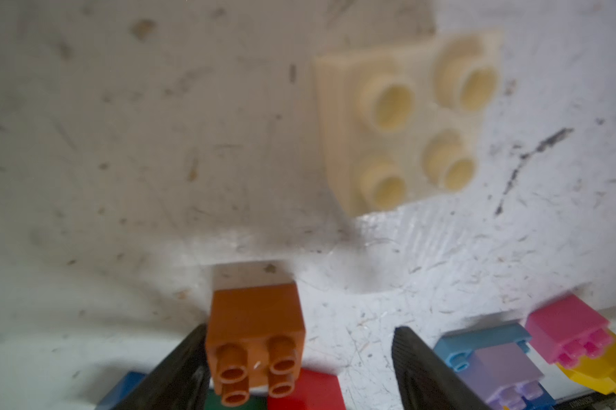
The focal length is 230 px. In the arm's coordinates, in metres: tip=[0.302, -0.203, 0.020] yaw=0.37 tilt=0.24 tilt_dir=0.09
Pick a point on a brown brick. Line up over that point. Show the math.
Brown brick: at (257, 341)
Where the gripper would land: (303, 338)
Gap right in the image ~ -0.018 m
Gap up in the image ~ 0.018 m
Image right, in the arm's axes = (cos(yaw), sin(yaw)) = (cos(0.37), sin(0.37)) = (0.932, 0.362)
Image up, in the arm's axes = (-sin(yaw), cos(yaw)) = (-0.362, 0.932)
Move = gap right * image right + gap up * image up = -0.018 * (0.932, 0.362) + 0.018 * (-0.362, 0.932) = (-0.023, 0.010) m
Goal = tip + move = (0.302, -0.203) + (-0.023, 0.010) = (0.279, -0.193) m
Length of the move = sqrt((-0.023)**2 + 0.010**2) = 0.025 m
Already lined up (within 0.02 m)? 0.025 >= 0.02, so no
